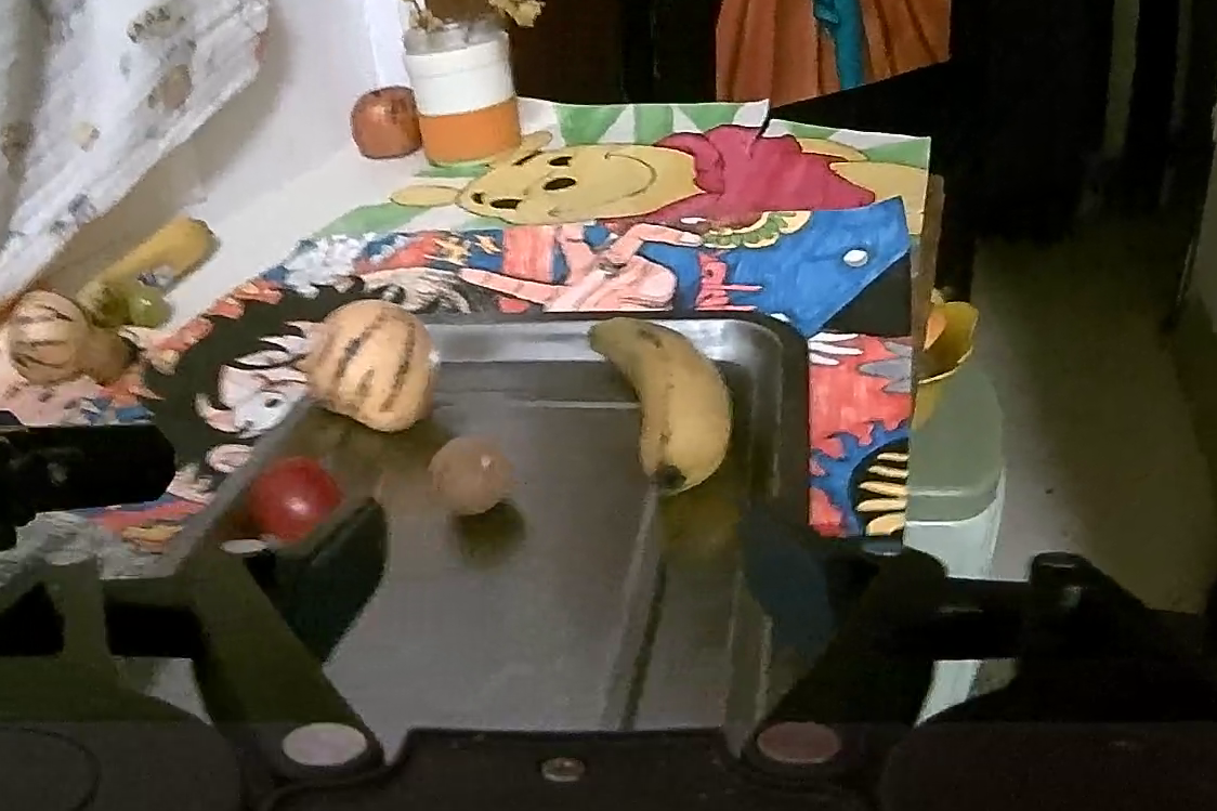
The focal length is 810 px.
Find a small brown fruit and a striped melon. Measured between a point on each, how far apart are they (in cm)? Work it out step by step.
Small brown fruit: at (471, 475), depth ≈ 26.9 cm
Striped melon: at (371, 378), depth ≈ 30.0 cm
Difference in the image plane ≈ 5.1 cm
Depth difference = 30.0 − 26.9 = 3.1 cm
Total distance = √(difference in the image plane² + depth difference²) = √(5.1² + 3.1²) = 6.0 cm
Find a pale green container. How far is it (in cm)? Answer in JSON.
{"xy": [956, 437], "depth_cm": 66.6}
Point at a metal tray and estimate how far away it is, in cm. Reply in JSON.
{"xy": [555, 611], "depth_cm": 23.2}
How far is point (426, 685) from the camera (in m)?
0.210
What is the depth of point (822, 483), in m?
0.264
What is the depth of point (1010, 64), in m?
1.547
